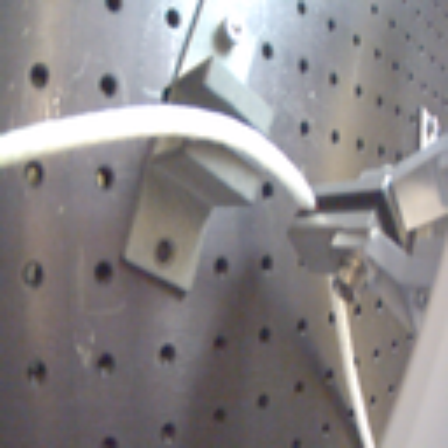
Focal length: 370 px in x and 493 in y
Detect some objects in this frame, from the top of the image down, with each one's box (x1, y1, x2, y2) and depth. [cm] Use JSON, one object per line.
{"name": "perforated metal panel", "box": [0, 0, 448, 448], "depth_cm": 11.7}
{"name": "metal screw", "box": [220, 18, 245, 46], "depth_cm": 14.1}
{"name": "white cable", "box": [0, 105, 315, 210], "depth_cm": 10.5}
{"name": "gray metal bracket", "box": [126, 140, 259, 290], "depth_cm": 12.7}

